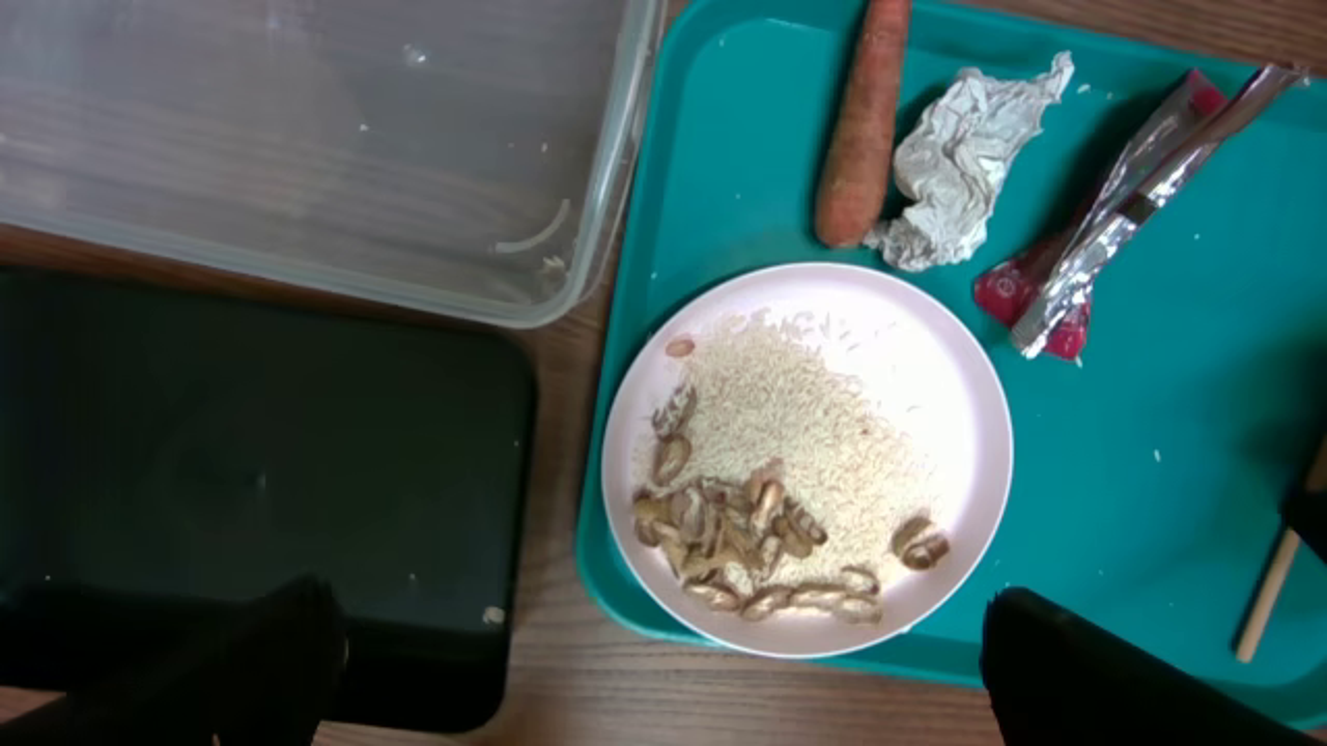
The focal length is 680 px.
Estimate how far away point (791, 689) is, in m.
0.350
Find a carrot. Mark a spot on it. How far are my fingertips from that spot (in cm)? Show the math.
Where the fingertips would meet: at (658, 613), depth ≈ 9.5 cm
Carrot: at (855, 177), depth ≈ 27.4 cm
Ahead = object depth - fingertip depth = 27.4 - 9.5 = 17.9 cm
Right of the fingertips ≈ 7.8 cm
Down from the fingertips ≈ -11.5 cm
Distance = √(ahead² + right² + down²) = √(17.9² + 7.8² + (-11.5)²) = 22.7 cm
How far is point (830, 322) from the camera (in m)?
0.306
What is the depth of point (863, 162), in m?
0.272
